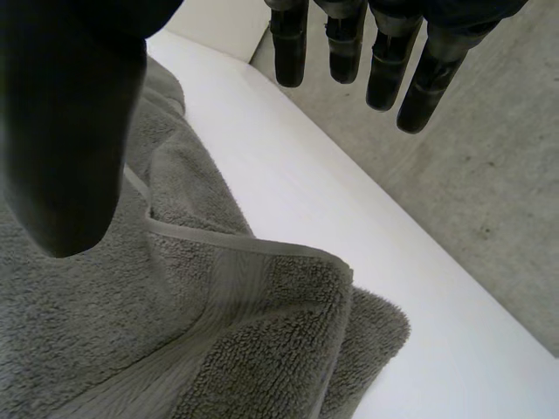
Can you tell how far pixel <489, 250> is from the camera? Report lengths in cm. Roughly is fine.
60 centimetres.
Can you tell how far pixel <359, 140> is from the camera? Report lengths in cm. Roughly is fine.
78 centimetres.
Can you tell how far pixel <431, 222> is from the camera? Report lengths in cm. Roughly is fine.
67 centimetres.
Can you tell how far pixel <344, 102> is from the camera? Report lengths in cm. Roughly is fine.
81 centimetres.
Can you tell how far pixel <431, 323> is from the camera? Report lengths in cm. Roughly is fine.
43 centimetres.
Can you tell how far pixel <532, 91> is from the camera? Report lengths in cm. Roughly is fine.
56 centimetres.
